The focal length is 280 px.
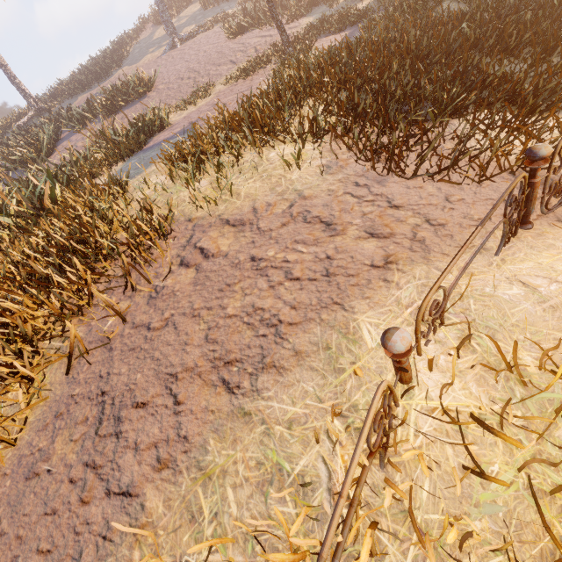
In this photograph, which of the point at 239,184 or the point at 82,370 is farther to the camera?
the point at 239,184

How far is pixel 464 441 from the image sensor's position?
1.45 meters

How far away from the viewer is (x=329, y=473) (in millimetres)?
1652

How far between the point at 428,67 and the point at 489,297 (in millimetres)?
4589

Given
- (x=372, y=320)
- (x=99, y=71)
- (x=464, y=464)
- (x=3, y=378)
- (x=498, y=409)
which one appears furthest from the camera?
(x=99, y=71)

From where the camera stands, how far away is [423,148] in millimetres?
3639

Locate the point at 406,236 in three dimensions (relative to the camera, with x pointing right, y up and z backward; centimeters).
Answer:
(119, 42, -268)

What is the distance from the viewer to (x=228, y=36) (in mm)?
15438

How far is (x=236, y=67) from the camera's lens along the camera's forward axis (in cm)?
1288

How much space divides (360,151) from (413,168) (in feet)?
2.24

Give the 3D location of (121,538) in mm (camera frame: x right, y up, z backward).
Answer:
(-947, -1531, -1669)

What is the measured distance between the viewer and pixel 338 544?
120 cm

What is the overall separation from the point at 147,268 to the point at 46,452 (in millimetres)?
1876

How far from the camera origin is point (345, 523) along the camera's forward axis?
1.24 m

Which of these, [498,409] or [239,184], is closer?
[498,409]

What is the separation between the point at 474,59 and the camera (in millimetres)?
4141

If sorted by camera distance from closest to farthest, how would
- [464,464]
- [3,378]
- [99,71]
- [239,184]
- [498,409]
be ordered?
1. [464,464]
2. [498,409]
3. [3,378]
4. [239,184]
5. [99,71]

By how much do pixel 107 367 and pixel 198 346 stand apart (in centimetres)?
88

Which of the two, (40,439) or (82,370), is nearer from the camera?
(40,439)

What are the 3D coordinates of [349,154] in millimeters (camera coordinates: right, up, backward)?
(921, 1716, -3801)

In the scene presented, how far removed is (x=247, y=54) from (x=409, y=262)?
599 inches

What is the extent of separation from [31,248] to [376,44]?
695 centimetres

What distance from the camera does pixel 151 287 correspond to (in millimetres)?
3018
